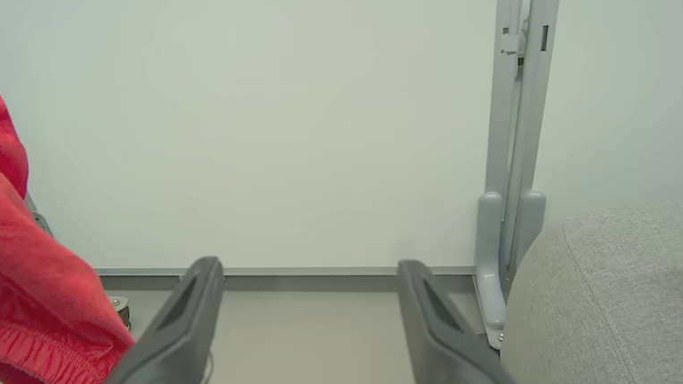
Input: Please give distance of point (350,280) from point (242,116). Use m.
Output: Just about 0.452 m.
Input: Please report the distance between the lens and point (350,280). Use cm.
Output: Depth: 103.4 cm.
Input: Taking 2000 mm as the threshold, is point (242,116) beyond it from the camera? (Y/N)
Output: N
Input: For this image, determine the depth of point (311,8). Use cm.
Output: 74.8 cm.
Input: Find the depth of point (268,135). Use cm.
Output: Close to 84.0 cm.
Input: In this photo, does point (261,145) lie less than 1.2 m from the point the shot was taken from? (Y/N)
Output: Y
